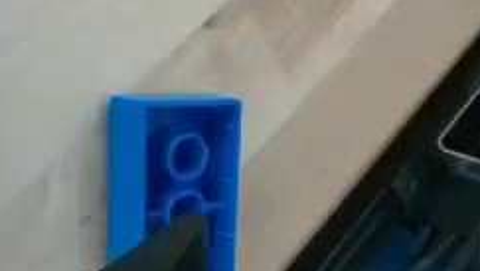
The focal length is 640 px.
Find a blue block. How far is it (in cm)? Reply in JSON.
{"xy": [174, 129], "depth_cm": 17.5}
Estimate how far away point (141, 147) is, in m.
0.167
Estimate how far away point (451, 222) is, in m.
0.242
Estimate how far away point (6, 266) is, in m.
0.173
